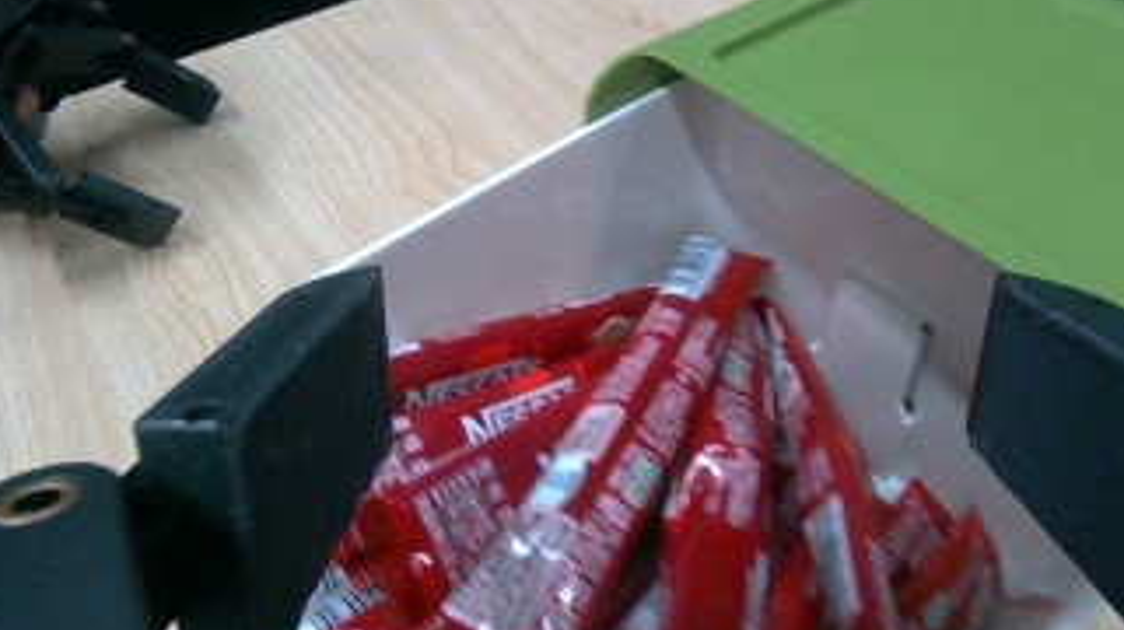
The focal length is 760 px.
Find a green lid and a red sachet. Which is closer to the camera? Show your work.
Green lid: at (1108, 131), depth ~ 16.4 cm
Red sachet: at (516, 628), depth ~ 12.5 cm
Depths: 12.5 < 16.4
Closer to the camera: red sachet
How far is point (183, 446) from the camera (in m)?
0.062
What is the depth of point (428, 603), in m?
0.133
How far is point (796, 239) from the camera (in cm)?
21.2
